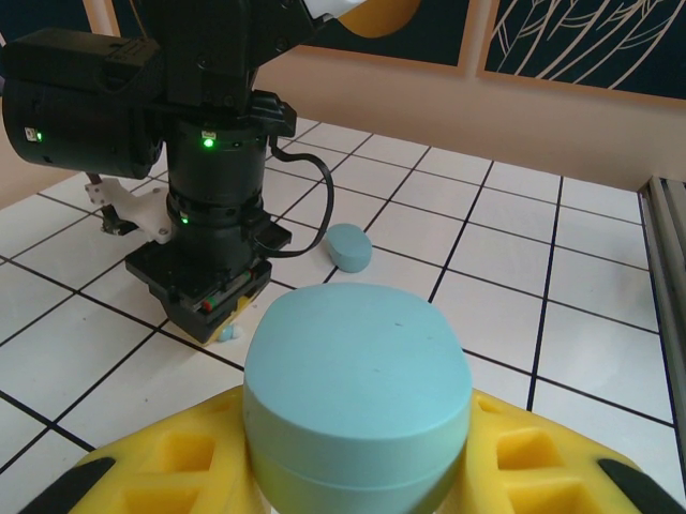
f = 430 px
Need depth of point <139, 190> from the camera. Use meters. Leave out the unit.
0.545

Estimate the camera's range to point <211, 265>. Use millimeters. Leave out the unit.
276

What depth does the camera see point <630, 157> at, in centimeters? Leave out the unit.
62.8

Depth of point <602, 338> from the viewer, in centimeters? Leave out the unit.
37.2

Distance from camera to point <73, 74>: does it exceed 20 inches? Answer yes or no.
No.

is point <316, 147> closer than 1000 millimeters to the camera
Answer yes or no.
Yes.

